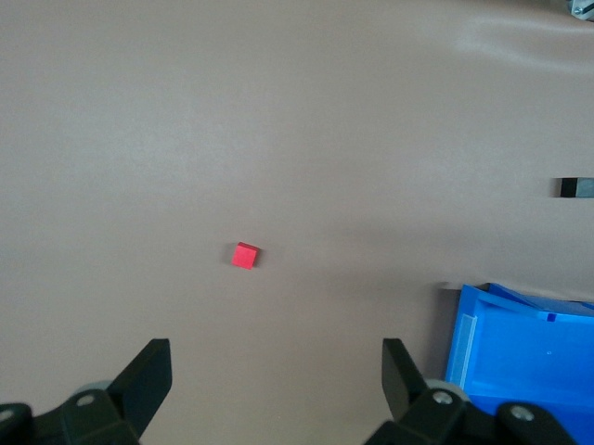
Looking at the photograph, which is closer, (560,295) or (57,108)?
(57,108)

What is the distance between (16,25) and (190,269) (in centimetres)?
47.3

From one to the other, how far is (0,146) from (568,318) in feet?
3.00

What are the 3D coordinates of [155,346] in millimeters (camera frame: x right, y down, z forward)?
(-57, 47, 141)

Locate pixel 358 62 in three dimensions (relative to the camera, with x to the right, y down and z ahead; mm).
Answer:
(98, -272, 593)

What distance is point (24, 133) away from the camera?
0.58 m

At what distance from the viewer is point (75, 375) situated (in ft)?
2.06

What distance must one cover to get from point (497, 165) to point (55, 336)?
2.700 ft

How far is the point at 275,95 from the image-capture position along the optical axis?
593 millimetres

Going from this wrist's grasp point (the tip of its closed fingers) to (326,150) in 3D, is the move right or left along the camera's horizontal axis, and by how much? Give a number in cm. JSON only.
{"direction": "right", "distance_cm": 5.5}

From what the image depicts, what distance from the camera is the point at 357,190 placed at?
61.6 cm

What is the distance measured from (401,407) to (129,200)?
1.923 feet

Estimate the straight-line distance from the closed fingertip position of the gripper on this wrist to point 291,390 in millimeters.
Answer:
534

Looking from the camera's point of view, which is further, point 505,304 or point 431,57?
point 431,57

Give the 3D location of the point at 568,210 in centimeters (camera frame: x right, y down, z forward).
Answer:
(47.6, -2.8, 63.1)

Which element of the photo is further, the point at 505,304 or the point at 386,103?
the point at 386,103

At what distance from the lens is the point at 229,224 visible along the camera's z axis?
61.2 cm

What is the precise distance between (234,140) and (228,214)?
0.408 feet

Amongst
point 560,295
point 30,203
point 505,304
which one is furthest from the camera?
point 560,295

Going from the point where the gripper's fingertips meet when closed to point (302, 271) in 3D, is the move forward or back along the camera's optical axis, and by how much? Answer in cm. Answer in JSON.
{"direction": "forward", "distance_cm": 46.0}

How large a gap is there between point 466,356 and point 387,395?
0.53 m

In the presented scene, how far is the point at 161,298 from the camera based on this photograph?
0.62 m

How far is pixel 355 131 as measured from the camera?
1.986 feet

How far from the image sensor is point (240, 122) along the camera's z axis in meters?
0.59

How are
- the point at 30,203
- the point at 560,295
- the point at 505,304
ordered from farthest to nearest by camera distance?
the point at 560,295, the point at 30,203, the point at 505,304

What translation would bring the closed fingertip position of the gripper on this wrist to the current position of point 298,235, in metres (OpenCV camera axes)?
(0.008, -0.048, 0.454)

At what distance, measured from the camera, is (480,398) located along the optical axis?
2.186 ft
